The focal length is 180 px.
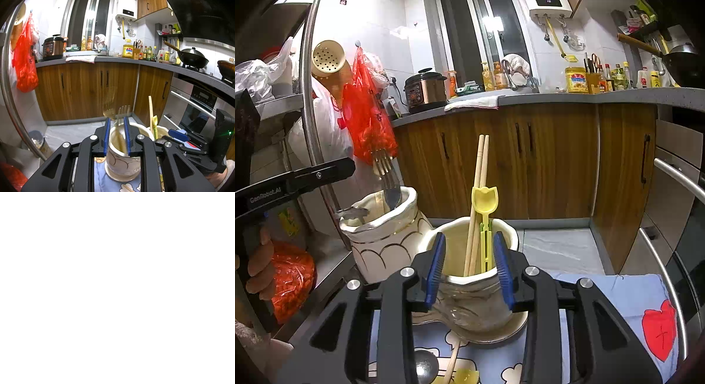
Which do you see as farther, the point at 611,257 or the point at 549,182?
the point at 549,182

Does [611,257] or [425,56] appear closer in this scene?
[611,257]

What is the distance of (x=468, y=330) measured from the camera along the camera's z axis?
0.463 ft

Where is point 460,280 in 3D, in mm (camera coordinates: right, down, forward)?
(-5, 56, 108)

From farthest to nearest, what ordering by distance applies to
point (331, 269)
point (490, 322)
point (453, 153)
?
point (453, 153) → point (331, 269) → point (490, 322)

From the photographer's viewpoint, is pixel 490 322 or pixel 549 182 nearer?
pixel 490 322

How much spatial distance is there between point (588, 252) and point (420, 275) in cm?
103.3

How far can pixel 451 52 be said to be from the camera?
1309 millimetres

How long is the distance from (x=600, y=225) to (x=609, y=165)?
0.324 m

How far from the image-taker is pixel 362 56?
26.16 inches

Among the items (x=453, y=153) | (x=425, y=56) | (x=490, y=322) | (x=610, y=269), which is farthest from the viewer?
(x=425, y=56)

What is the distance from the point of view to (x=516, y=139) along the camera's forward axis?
866mm

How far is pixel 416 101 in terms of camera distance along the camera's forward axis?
98.2cm

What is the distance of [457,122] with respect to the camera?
91.0cm

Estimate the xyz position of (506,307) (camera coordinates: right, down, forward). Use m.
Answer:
(0.031, 0.092, 0.124)

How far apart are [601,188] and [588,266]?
407 mm

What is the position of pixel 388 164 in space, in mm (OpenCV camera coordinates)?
(-82, -31, 173)

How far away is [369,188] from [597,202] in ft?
4.153

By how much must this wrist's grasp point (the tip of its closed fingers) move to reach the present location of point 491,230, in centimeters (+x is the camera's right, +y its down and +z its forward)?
(2.0, -0.3, 3.1)

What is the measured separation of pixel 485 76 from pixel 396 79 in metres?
0.697

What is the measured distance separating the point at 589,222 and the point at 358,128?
1379 millimetres

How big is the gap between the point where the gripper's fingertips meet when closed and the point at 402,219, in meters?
0.057

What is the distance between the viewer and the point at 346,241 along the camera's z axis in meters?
0.400

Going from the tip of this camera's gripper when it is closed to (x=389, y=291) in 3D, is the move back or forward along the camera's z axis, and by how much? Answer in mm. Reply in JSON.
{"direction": "back", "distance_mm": 69}

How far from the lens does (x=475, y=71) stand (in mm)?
1337

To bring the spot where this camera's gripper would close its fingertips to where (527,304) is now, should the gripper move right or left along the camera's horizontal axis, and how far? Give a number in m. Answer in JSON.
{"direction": "right", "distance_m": 0.024}

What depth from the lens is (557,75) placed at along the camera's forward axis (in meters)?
1.021
